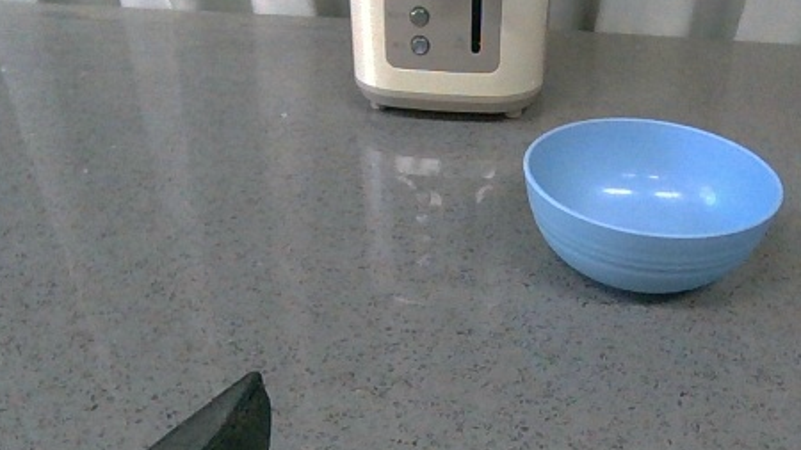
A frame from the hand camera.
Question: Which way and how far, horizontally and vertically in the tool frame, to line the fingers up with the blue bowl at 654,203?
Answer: Shift 9.1 centimetres to the right and 12.4 centimetres down.

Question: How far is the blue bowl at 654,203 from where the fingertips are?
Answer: The blue bowl at 654,203 is 35.1 centimetres away.

